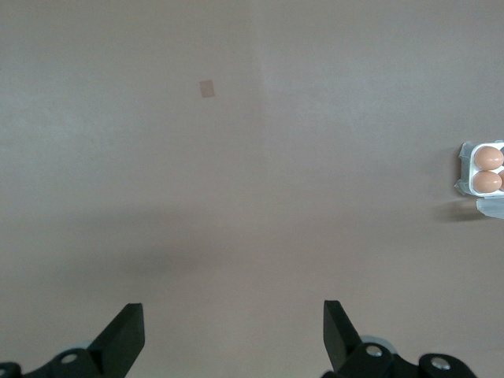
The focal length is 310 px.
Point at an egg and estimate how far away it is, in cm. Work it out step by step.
Location: (489, 157)
Edge pixels: (489, 146), (489, 169)
Size in the image = 169 - 146 = 23 px
Actual size ≈ 4.3 cm
Depth = focal length * actual size / size in the image = 310 * 4.3 / 23 = 58.0 cm
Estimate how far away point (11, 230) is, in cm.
58.4
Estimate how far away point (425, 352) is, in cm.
64.5
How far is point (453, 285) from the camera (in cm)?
62.5
